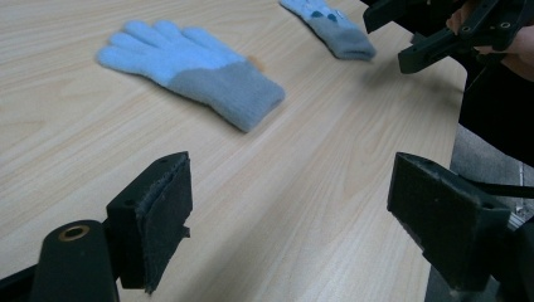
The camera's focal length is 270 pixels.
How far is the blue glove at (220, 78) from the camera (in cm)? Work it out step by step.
Actual size ≈ 13.4 cm
Edges: (120, 32), (276, 104)
Apparent size = √((276 - 120)² + (104 - 32)²) = 172 px
Depth = focal length · actual size / apparent size = 270 · 13.4 / 172 = 21.0 cm
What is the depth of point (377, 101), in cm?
27.6
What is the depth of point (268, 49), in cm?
27.0
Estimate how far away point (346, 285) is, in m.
0.15
